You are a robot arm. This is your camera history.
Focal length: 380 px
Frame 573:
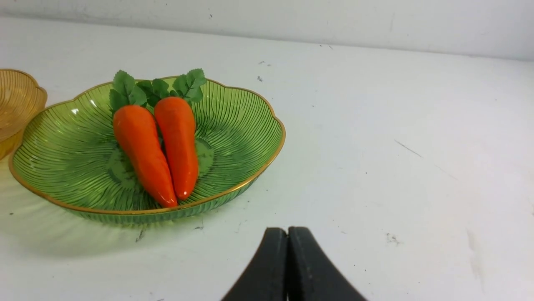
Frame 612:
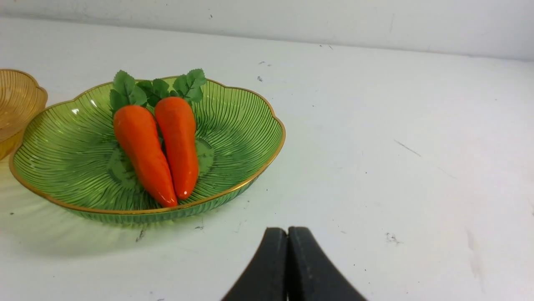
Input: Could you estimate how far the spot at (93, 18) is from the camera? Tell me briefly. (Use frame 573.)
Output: About 0.78 m from the camera.
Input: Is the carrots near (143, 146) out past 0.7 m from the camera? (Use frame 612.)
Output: Nope.
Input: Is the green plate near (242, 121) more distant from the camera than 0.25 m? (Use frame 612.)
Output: Yep.
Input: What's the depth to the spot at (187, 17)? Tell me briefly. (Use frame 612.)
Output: Estimated at 0.75 m.
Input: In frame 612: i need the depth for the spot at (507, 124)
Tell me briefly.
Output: About 0.51 m from the camera.
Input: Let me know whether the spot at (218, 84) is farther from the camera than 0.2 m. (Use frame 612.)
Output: Yep.
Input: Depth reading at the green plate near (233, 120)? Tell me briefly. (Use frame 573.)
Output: Approximately 0.45 m.
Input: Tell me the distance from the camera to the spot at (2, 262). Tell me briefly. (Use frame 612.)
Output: 0.28 m from the camera.
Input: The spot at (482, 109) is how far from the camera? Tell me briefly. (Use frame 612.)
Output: About 0.54 m.
